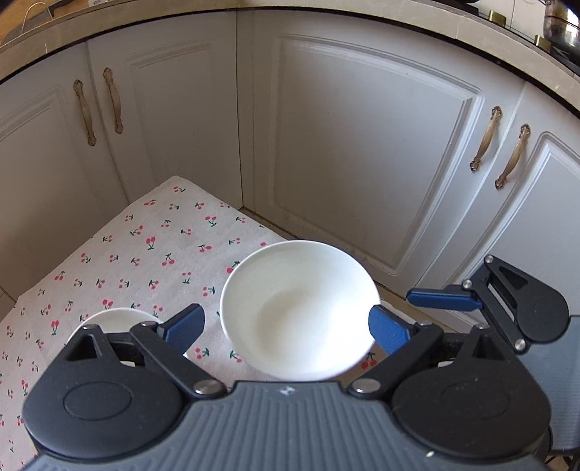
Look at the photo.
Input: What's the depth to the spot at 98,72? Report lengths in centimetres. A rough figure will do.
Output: I'd say 32 cm.
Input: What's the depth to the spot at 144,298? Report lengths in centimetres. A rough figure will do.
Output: I'd say 23 cm.
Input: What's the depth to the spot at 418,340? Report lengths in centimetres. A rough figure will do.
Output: I'd say 8 cm.
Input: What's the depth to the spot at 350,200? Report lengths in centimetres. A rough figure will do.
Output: I'd say 67 cm.
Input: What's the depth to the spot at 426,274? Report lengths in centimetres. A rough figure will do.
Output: I'd say 64 cm.
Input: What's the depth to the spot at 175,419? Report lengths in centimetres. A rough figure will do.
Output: I'd say 5 cm.
